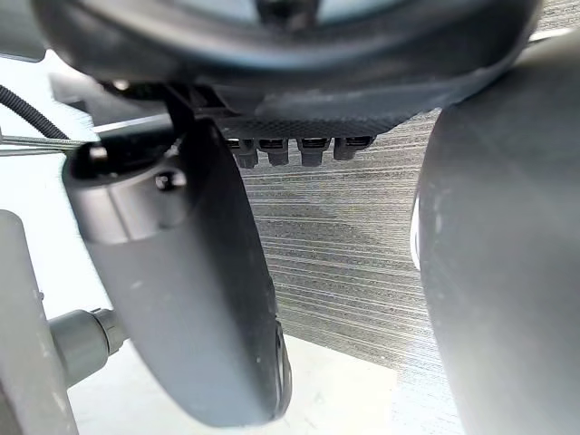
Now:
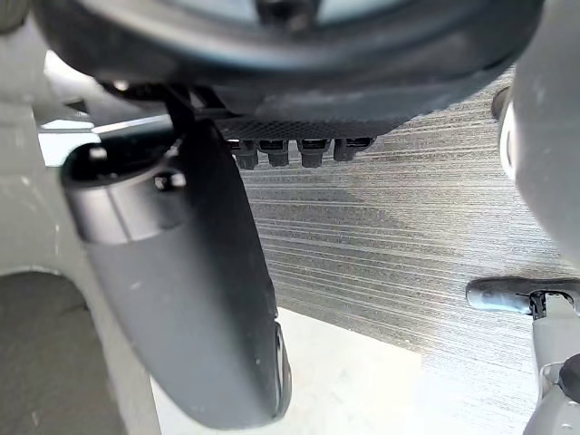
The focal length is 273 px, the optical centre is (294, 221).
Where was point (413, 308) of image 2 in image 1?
[387, 324]
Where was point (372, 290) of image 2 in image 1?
[346, 306]
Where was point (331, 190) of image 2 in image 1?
[304, 206]
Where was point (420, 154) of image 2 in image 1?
[387, 172]
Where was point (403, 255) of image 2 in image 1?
[376, 271]
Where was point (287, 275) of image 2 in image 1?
hidden
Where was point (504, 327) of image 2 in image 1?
hidden
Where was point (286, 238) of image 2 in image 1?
hidden
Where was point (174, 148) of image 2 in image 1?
on the gripper
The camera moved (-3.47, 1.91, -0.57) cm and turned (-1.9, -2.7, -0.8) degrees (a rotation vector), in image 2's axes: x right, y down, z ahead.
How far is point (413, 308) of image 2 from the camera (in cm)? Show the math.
Match in image 1: (387, 324)
Lens distortion: small
With the camera's turn undone = (387, 324) rotated by (1.9, 2.7, 0.8) degrees = (399, 317)
Disparity in x = 399 - 413 = -14 px
Pixels from centre = 399 - 294 = 105 px
Depth = (focal length · move right - pixels from centre · move ahead) / disparity = (273 · (-3.47) - 105 · (-0.57)) / (-14) = (-947.31 - (-59.85)) / (-14) = -887.46 / (-14) = 63.4 cm
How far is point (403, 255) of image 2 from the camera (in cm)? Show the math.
Match in image 1: (376, 271)
Lens distortion: small
With the camera's turn undone = (376, 271) rotated by (1.9, 2.7, 0.8) degrees = (389, 264)
Disparity in x = 389 - 403 = -14 px
Pixels from centre = 389 - 294 = 95 px
Depth = (focal length · move right - pixels from centre · move ahead) / disparity = (273 · (-3.47) - 95 · (-0.57)) / (-14) = (-947.31 - (-54.15)) / (-14) = -893.16 / (-14) = 63.8 cm
